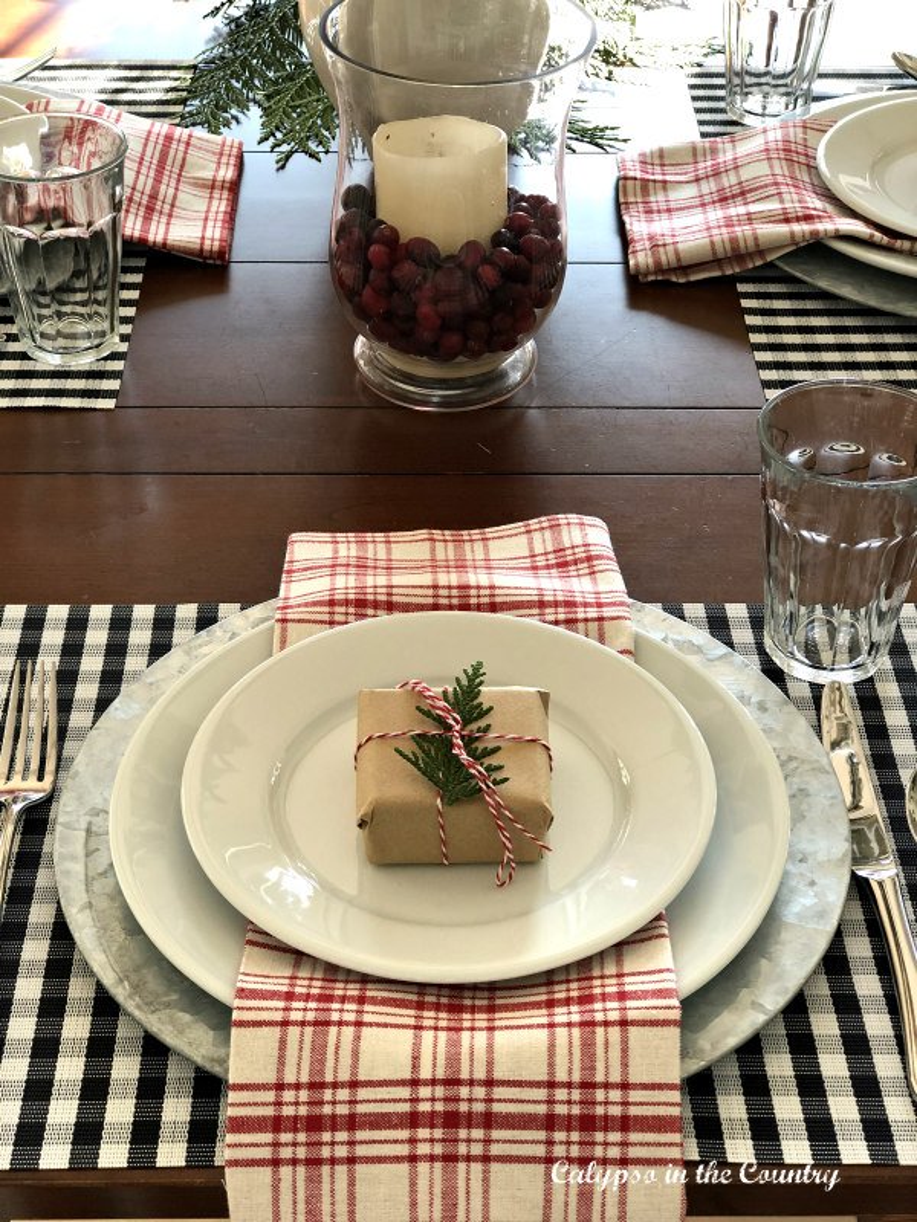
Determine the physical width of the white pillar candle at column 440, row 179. 7.5 centimeters
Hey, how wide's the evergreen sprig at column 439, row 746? 3.6 centimeters
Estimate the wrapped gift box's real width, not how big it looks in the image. 7.9 centimeters
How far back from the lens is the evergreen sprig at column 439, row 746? 88.4 centimeters
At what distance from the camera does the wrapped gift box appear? 87.1 centimeters
